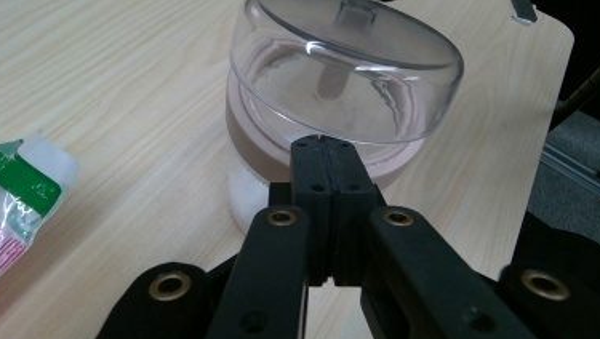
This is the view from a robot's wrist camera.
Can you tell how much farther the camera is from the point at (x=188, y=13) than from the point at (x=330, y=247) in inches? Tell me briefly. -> Estimated 7.6 inches.
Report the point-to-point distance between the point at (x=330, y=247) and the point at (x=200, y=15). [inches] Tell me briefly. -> My estimate is 10.2 inches.
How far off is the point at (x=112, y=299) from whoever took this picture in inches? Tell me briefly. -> Depth: 6.6 inches.
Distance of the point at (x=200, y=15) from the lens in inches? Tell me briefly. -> I'd estimate 11.1 inches.
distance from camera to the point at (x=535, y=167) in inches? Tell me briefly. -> I'd say 10.2 inches.
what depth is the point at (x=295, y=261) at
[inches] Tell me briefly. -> Somewhere near 2.5 inches.
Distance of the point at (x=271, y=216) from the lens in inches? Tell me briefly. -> The camera is 3.0 inches from the point at (x=271, y=216).
